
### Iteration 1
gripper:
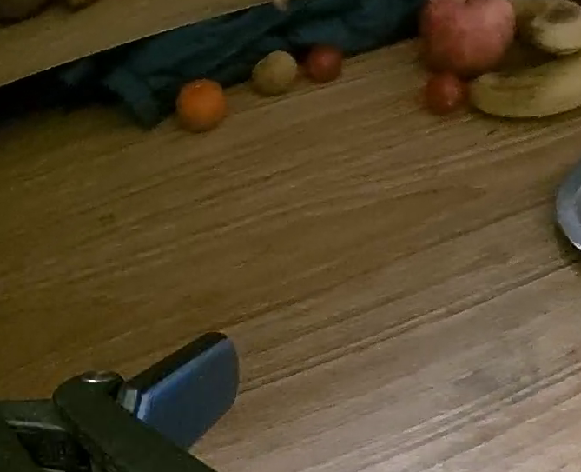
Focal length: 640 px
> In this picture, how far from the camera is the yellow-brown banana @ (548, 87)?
Roughly 34.3 centimetres
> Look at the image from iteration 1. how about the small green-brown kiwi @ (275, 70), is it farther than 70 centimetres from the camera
No

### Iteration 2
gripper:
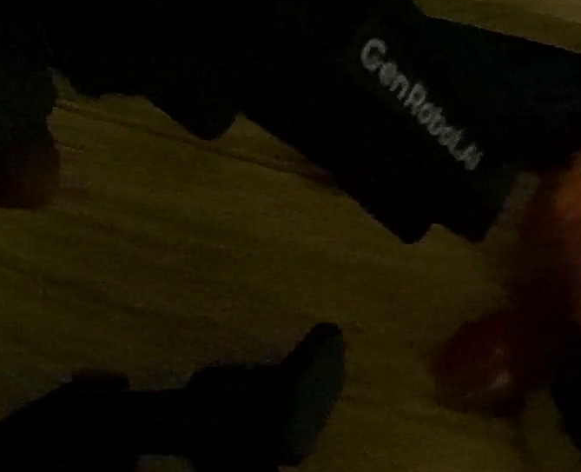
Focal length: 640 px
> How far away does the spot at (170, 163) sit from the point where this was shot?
Roughly 23.5 centimetres
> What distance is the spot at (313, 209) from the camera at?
Roughly 21.9 centimetres
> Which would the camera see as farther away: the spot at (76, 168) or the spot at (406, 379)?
The spot at (76, 168)
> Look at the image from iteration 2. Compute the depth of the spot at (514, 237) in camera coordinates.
Roughly 20.6 centimetres

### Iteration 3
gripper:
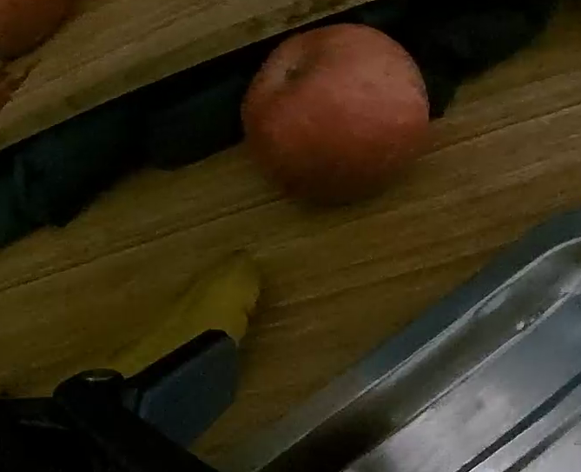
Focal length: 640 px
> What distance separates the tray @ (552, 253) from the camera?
Roughly 18.7 centimetres
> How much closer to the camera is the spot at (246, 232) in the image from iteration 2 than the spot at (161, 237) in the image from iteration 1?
13.4 centimetres
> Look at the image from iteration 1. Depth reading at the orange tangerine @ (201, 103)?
Roughly 39.3 centimetres
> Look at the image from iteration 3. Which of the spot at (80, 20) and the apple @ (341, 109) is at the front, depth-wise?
The apple @ (341, 109)
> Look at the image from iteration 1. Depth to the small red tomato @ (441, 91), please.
Roughly 37.1 centimetres
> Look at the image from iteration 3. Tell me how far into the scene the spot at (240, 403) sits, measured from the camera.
Roughly 22.4 centimetres
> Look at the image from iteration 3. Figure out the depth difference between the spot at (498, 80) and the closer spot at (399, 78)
Roughly 4.1 centimetres
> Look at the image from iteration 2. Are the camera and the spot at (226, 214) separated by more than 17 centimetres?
Yes
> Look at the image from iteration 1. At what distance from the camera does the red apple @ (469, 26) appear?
Roughly 36.5 centimetres
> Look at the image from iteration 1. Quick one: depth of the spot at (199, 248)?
Roughly 34.1 centimetres
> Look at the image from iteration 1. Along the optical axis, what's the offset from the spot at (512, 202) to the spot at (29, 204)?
Roughly 6.3 centimetres
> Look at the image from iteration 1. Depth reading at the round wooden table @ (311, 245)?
Roughly 33.0 centimetres
